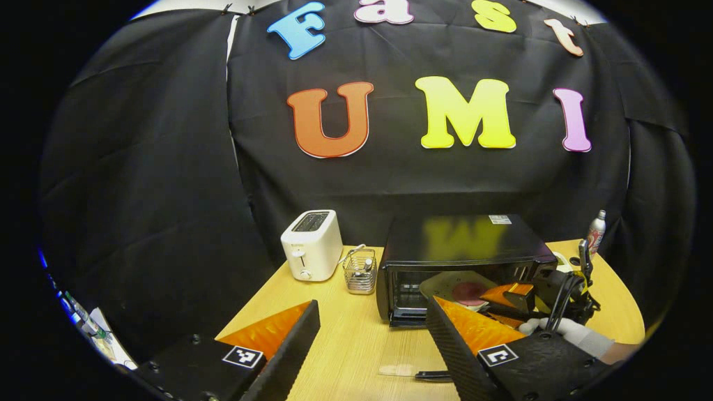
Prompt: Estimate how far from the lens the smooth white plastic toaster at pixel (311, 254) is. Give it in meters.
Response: Estimated at 0.512 m.

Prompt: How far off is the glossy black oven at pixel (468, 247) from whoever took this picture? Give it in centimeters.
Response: Maybe 33.8 cm.

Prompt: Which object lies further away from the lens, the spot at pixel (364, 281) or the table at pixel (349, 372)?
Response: Farther: the spot at pixel (364, 281)

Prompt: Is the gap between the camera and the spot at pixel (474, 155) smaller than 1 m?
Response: yes

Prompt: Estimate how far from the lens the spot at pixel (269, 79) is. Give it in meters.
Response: The spot at pixel (269, 79) sits about 0.671 m away.

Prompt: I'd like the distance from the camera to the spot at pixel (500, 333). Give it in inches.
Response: 2.9 in, roughly.

